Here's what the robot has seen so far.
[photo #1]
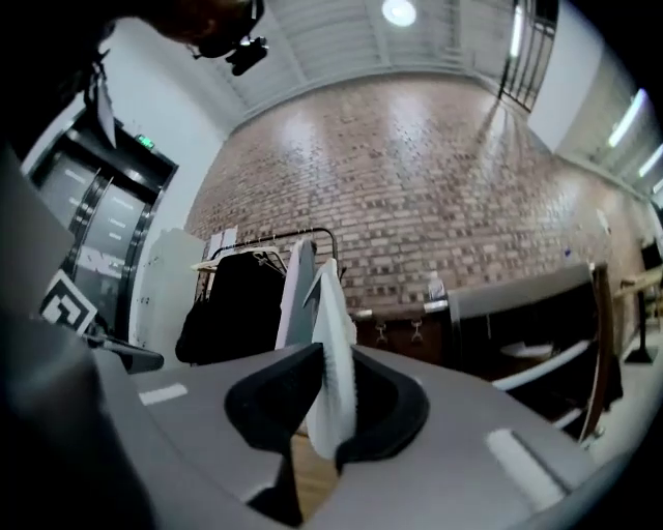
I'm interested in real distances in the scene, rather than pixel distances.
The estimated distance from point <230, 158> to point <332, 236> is 266 centimeters.
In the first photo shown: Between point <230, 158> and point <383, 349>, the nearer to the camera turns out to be point <383, 349>.
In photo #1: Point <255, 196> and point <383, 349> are 171 centimeters apart.
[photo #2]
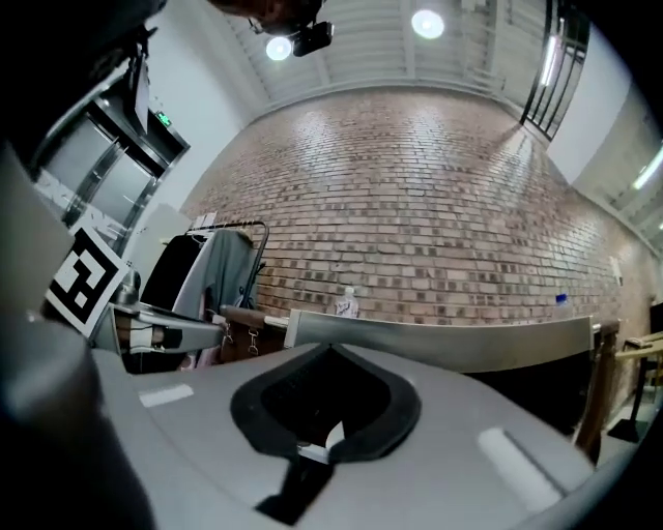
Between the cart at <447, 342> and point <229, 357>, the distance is 52 centimeters.
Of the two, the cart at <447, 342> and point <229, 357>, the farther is point <229, 357>.
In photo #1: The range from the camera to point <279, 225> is 124 centimeters.
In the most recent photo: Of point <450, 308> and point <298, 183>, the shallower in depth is point <450, 308>.
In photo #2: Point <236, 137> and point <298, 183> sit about 311 centimeters from each other.
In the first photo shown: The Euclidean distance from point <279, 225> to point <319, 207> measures 37 centimeters.
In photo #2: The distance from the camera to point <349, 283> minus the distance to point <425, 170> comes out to -16 centimeters.
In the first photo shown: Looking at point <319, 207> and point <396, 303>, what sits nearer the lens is point <396, 303>.
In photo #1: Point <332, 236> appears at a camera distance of 83 centimeters.
